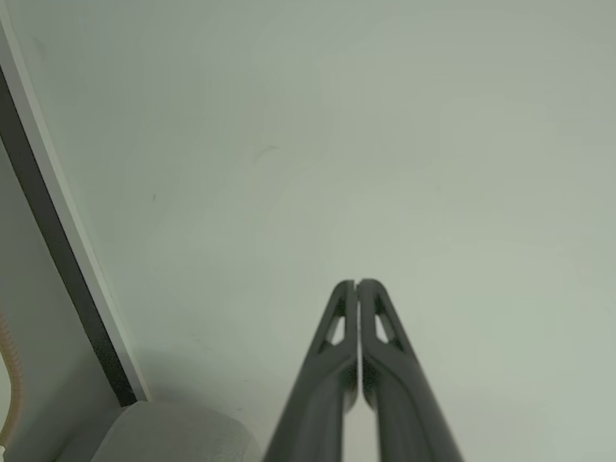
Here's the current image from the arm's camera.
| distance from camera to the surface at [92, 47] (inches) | 20.8 |
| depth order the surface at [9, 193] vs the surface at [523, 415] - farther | surface at [523, 415] |
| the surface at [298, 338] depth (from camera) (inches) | 28.5 |
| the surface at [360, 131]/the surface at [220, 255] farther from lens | surface at [220, 255] |
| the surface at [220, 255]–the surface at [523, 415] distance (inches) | 27.2 |
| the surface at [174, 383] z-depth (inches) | 32.2 |
